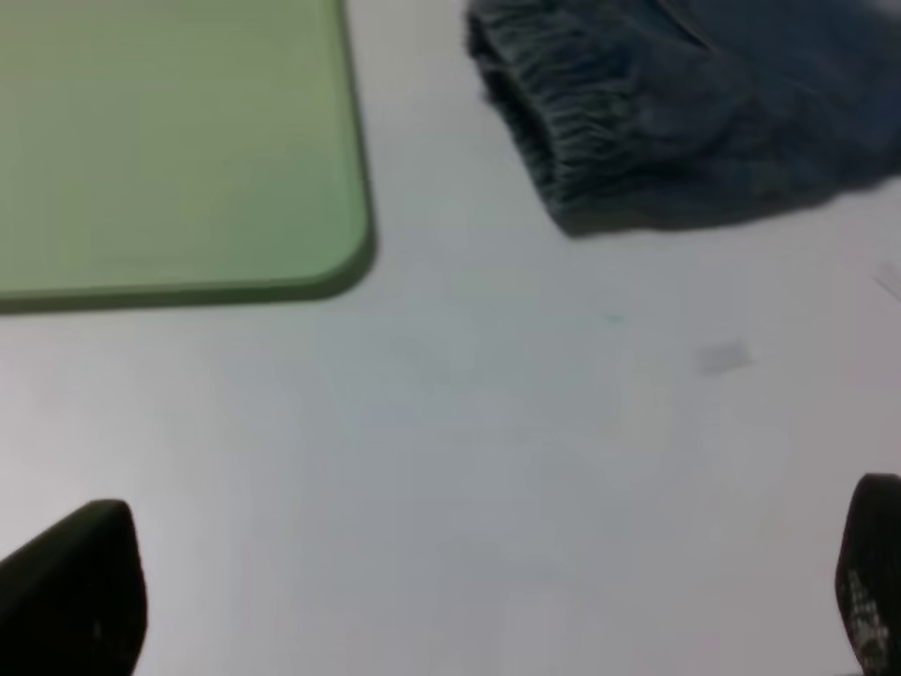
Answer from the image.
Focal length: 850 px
(1) Which way should the end effector shift to line up with the waistband at (563, 127), left or right?
Solution: Right
(2) how far is the waistband at (563, 127) in front of gripper along the direction its pointing
Solution: 0.291 m
